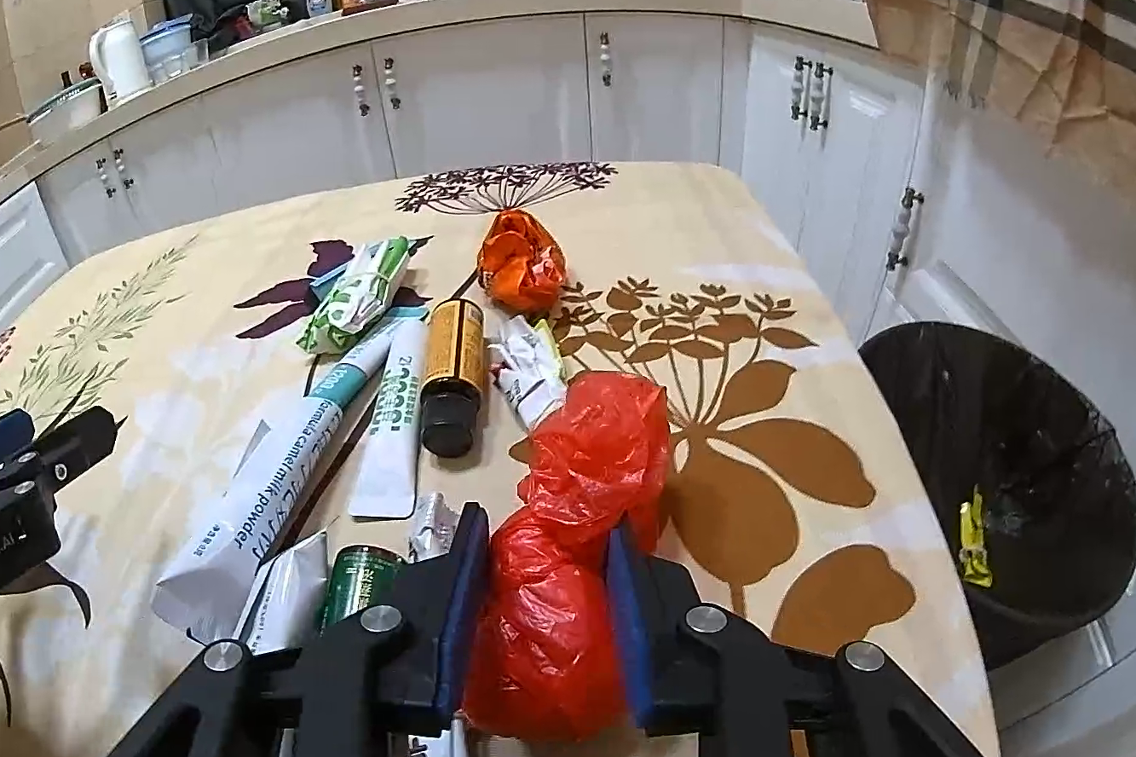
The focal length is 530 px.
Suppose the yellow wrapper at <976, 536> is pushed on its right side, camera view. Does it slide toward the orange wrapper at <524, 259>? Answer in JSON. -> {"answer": "yes"}
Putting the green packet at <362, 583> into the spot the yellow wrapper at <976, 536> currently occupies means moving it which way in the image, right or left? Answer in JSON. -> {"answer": "right"}
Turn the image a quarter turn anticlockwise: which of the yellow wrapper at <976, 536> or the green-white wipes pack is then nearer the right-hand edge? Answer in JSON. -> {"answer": "the yellow wrapper"}
